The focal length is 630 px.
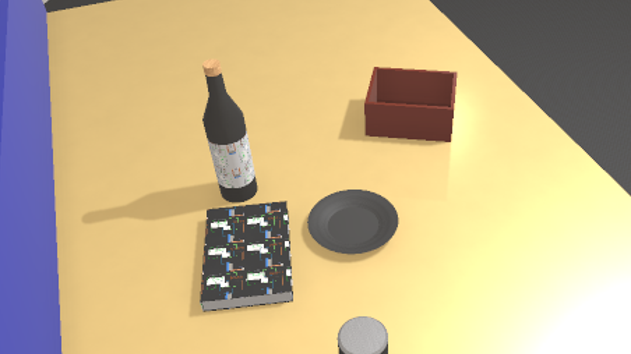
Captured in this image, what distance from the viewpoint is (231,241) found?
1172 millimetres

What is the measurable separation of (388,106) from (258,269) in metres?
0.477

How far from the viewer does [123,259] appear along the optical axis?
119.9cm

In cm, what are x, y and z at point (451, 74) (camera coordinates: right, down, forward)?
(31.3, -23.6, 143.6)

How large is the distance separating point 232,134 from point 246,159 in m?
0.074

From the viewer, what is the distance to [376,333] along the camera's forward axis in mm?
897

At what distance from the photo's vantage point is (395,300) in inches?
42.27

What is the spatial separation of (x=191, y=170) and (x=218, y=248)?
277 millimetres

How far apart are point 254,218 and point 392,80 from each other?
1.654 ft

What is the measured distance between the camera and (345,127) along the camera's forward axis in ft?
4.779

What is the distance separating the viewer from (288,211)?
126.1 centimetres

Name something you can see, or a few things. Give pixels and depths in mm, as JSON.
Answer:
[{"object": "bin", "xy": [411, 92], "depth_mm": 1492}, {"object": "bottle", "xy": [228, 140], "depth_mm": 1187}, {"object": "plate", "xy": [352, 222], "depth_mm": 1219}, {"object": "book", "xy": [246, 257], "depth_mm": 1141}]

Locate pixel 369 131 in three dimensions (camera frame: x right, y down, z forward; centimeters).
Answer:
(12.2, -10.2, 141.7)

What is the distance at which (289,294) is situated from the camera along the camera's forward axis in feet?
3.545

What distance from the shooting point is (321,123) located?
58.08 inches
